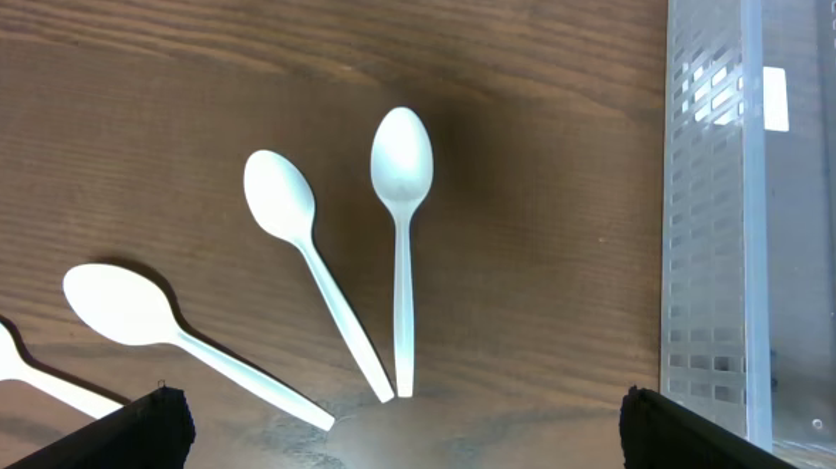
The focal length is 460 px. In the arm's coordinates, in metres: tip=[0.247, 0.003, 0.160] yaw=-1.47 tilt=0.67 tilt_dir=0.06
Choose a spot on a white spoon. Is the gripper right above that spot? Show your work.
White spoon: at (401, 148)
Going straight down, the gripper lands at: (388, 373)
Error right in the picture: about 0.006 m
Error up in the picture: about 0.132 m
Picture right, in the arm's axes = (cos(yaw), sin(yaw)) = (cos(-1.47), sin(-1.47)) = (0.101, -0.995)
Picture up, in the arm's axes = (-sin(yaw), cos(yaw)) = (0.995, 0.101)
Move = error right * picture right + error up * picture up = 0.006 * (0.101, -0.995) + 0.132 * (0.995, 0.101) = (0.132, 0.007) m
New position = tip + move = (0.247, 0.003) + (0.132, 0.007) = (0.379, 0.010) m
Length of the move = sqrt(0.132^2 + 0.007^2) = 0.132 m
Lined up (within 0.02 m)? 0.132 >= 0.02, so no
